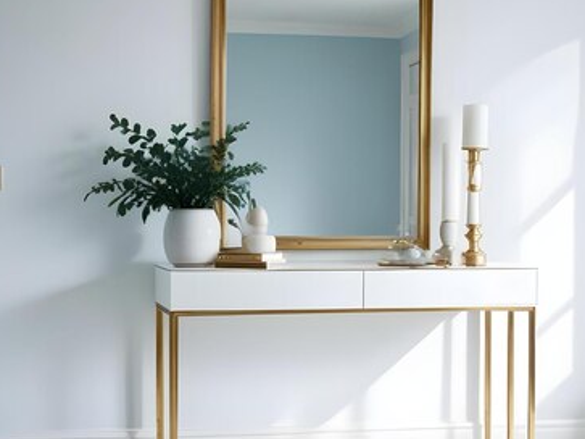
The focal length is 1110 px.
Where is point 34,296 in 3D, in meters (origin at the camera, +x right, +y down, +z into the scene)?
(-1.02, 0.30, 4.49)

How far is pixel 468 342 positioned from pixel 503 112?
1.00 metres

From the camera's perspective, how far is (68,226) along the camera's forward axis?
14.8ft

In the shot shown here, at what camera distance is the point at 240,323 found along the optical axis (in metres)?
4.55

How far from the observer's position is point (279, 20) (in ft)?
14.9

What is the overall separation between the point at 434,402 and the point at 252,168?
1.26 meters

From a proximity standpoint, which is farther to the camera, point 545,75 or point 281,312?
point 545,75

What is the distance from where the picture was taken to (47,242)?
449 centimetres

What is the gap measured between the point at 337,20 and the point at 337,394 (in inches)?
61.1

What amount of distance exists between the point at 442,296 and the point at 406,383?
67cm

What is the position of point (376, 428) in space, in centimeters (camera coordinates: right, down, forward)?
(35, 87, 464)

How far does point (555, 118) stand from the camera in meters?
4.78

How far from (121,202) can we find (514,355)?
1.78 metres

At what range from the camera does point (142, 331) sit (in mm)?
4545

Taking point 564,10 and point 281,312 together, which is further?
point 564,10

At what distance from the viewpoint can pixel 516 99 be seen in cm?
474

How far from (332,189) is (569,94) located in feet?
3.73

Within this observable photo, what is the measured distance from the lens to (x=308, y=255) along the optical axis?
15.1 feet

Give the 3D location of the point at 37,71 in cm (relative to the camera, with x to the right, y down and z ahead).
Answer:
(-100, -58, 447)

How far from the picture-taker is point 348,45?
4609 millimetres
